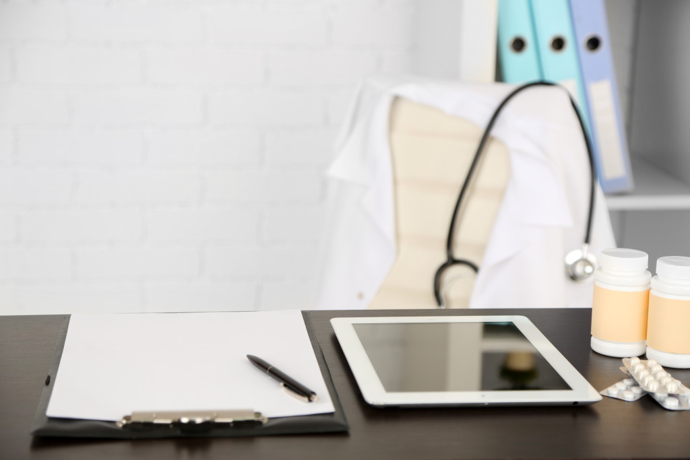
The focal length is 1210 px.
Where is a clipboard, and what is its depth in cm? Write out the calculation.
Pixel: (189, 419)
Endpoints: (34, 419), (343, 411)
Size in the image = sqrt((343 - 34)^2 + (419 - 411)^2) = 309 px
Physical size ≈ 22.5 cm
Distance = focal length * physical size / size in the image = 1210 * 22.5 / 309 = 88.1 cm
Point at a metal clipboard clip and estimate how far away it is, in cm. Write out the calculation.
Pixel: (193, 420)
Endpoints: (115, 423), (267, 419)
Size in the image = sqrt((267 - 115)^2 + (423 - 419)^2) = 152 px
Physical size ≈ 11.1 cm
Distance = focal length * physical size / size in the image = 1210 * 11.1 / 152 = 88.4 cm
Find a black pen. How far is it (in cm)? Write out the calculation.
Pixel: (284, 378)
Endpoints: (247, 355), (315, 400)
Size in the image = sqrt((315 - 247)^2 + (400 - 355)^2) = 82 px
Physical size ≈ 6.4 cm
Distance = focal length * physical size / size in the image = 1210 * 6.4 / 82 = 94.4 cm
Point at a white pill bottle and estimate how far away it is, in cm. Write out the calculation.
Pixel: (620, 303)
Endpoints: (617, 356), (624, 249)
Size in the image = sqrt((624 - 617)^2 + (356 - 249)^2) = 107 px
Physical size ≈ 9.2 cm
Distance = focal length * physical size / size in the image = 1210 * 9.2 / 107 = 104.0 cm
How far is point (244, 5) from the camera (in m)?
2.279
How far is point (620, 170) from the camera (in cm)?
193.7
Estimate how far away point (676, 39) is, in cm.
215.2
